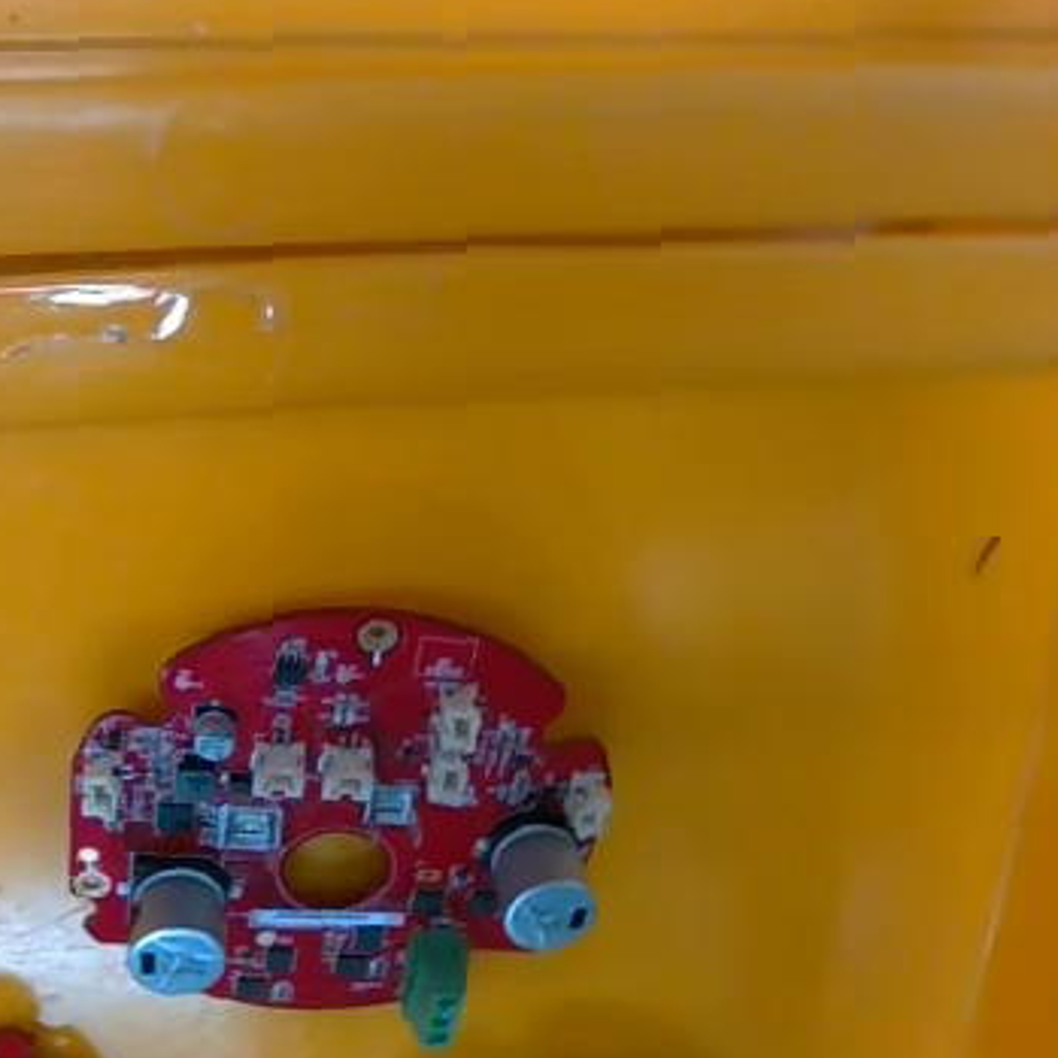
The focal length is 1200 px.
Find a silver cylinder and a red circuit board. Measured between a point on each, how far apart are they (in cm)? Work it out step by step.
Silver cylinder: at (541, 886), depth ≈ 19.8 cm
Red circuit board: at (425, 744), depth ≈ 19.8 cm
Offset in the image plane ≈ 3.0 cm
Depth offset = 19.8 − 19.8 = 0.0 cm
Total distance = √(offset in the image plane² + depth offset²) = √(3.0² + 0.0²) = 3.0 cm
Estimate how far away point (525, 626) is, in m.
0.205
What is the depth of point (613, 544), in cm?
20.1
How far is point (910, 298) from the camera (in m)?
0.124
